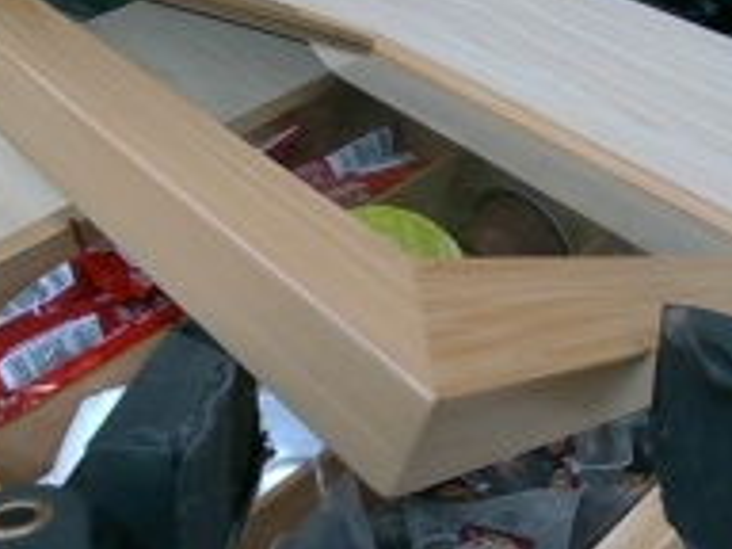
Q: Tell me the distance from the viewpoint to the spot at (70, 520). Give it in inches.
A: roughly 2.4 in
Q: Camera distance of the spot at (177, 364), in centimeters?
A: roughly 8.3 cm
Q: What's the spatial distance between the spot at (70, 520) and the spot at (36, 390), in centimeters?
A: roughly 20.3 cm
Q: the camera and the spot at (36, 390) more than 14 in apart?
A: no
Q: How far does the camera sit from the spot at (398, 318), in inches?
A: roughly 3.1 in
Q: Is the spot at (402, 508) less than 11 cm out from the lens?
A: no
